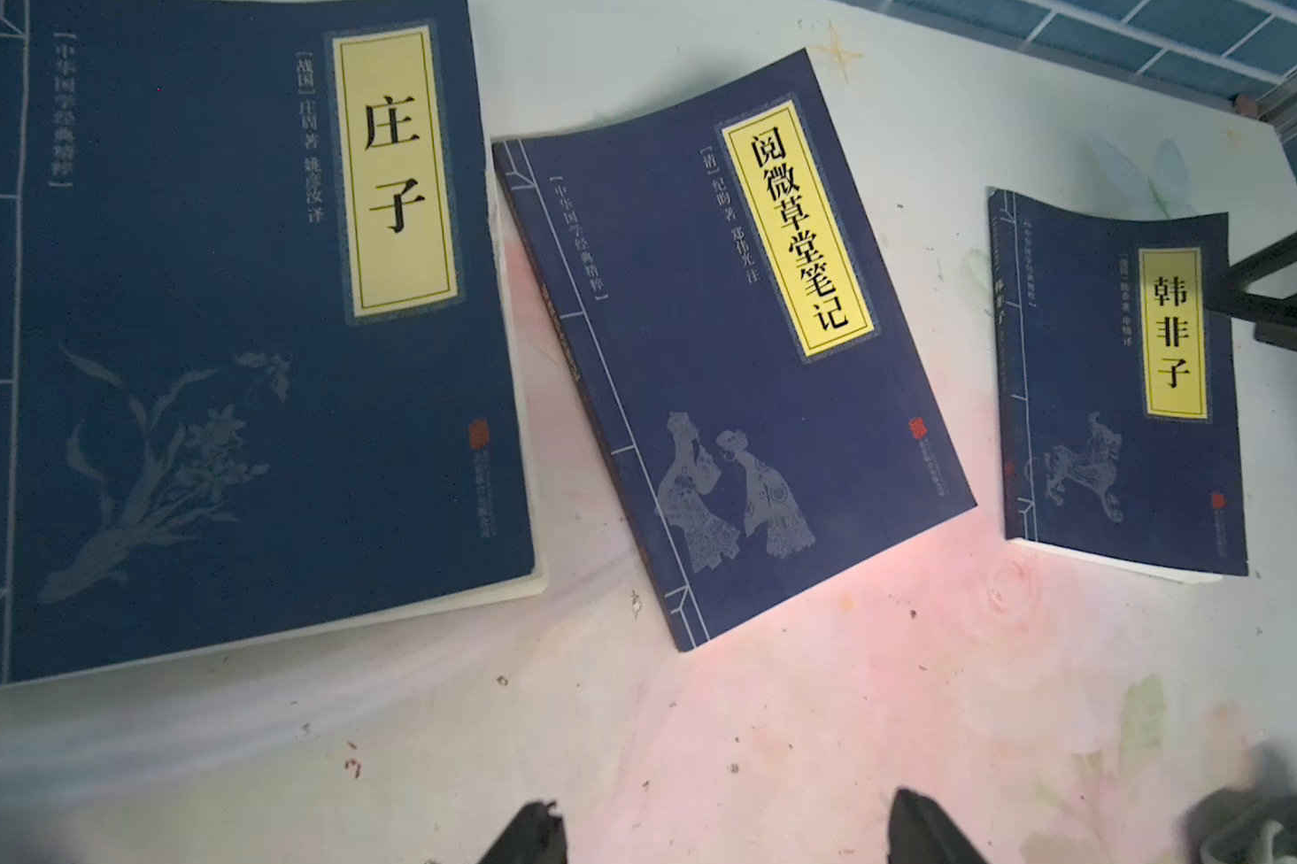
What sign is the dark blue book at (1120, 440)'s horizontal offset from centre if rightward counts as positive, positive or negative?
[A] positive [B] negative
A
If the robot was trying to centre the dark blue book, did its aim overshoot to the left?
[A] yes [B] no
A
